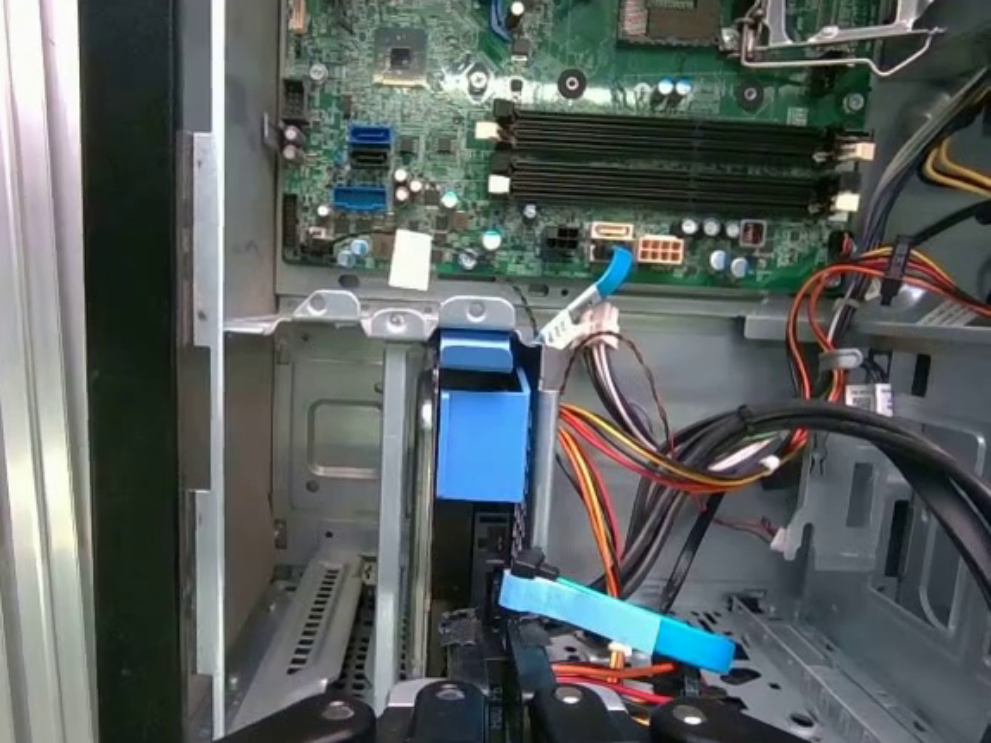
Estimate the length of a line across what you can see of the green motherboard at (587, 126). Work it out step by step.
Real size ~ 23.0 cm
Endpoints: (282, 112), (832, 138)
Size in the image = sqrt((832 - 282)**2 + (138 - 112)**2) = 551 px
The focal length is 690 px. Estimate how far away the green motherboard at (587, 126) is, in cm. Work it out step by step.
Depth = focal length * real size / size in the image = 690 * 23.0 / 551 = 28.8 cm
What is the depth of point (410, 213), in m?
0.293
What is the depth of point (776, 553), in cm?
33.1
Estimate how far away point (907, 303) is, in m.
0.265
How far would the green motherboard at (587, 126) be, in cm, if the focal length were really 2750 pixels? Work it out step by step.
Depth = focal length * real size / size in the image = 2750 * 23.0 / 551 = 114.8 cm
